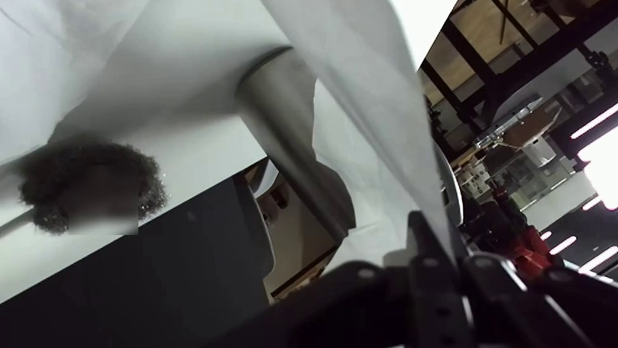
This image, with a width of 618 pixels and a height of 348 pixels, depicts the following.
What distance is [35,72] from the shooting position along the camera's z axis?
29.1cm

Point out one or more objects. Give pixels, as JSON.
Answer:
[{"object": "tissue", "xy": [351, 37]}]

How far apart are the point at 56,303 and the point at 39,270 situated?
10.0 cm

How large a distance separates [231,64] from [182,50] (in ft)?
0.190

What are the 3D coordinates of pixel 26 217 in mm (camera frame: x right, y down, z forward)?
(-213, 34, 372)

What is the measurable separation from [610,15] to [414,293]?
59.56 inches

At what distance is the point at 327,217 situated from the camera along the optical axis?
40.6 cm

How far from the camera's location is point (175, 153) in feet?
1.562

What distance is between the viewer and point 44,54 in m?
0.285

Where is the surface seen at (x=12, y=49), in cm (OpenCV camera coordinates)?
(-14.7, -6.2, 24.8)

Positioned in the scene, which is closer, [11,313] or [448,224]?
[448,224]

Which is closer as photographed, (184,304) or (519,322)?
(519,322)

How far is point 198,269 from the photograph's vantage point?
0.718 metres

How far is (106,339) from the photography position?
63.0 centimetres

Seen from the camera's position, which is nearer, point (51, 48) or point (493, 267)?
point (493, 267)

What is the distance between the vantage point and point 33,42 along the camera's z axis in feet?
0.894

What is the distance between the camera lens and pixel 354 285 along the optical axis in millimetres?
113

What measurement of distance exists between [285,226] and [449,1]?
2.702 m
